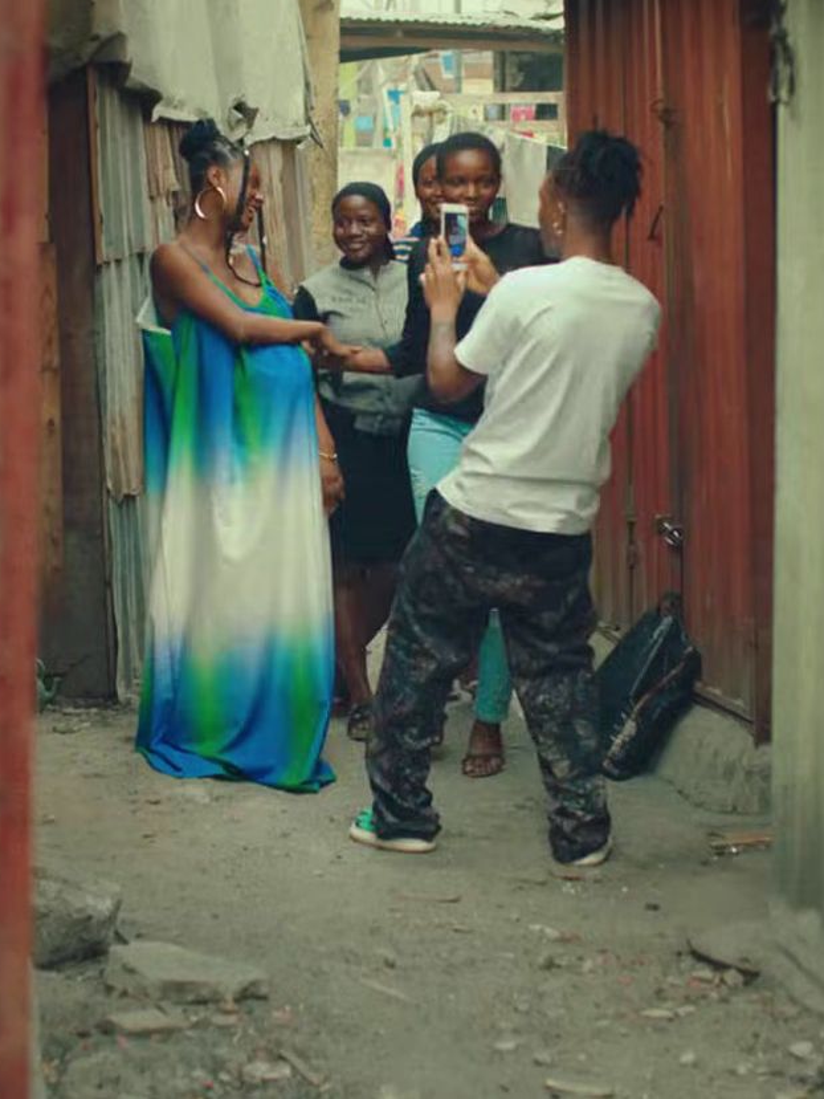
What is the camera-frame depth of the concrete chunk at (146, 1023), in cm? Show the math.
Edge pixels: (104, 1025), (185, 1018)
Real size across the view ~ 18.4 cm
Apparent size = sqrt((185 - 104)**2 + (1025 - 1018)**2) = 81 px
Focal length ~ 2410 px
Distance from the camera = focal length * real size / apparent size = 2410 * 18.4 / 81 = 547.5 cm
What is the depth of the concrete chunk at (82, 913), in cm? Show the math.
Edge pixels: (42, 868), (42, 970)
Real size across the view ~ 24.4 cm
Apparent size = 970 - 868 = 102 px
Distance from the camera = focal length * real size / apparent size = 2410 * 24.4 / 102 = 576.5 cm
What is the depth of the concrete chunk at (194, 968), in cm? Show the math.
Edge pixels: (105, 963), (266, 986)
Real size across the view ~ 38.6 cm
Apparent size = sqrt((266 - 105)**2 + (986 - 963)**2) = 163 px
Distance from the camera = focal length * real size / apparent size = 2410 * 38.6 / 163 = 570.7 cm
